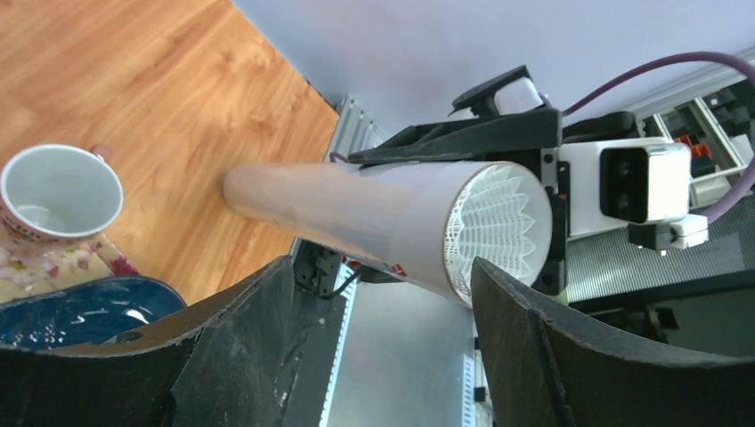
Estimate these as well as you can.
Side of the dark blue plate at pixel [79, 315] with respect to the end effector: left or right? For the dark blue plate at pixel [79, 315], it's left.
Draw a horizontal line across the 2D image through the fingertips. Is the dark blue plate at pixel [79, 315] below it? Yes.
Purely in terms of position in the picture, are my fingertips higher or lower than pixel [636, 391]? In the picture, the fingertips appear higher than pixel [636, 391].
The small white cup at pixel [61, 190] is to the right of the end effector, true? no
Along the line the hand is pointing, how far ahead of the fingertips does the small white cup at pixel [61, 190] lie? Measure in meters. The small white cup at pixel [61, 190]: 0.123m.
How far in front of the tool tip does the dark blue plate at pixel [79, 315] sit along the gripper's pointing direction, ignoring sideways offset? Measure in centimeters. Approx. 4.6cm.
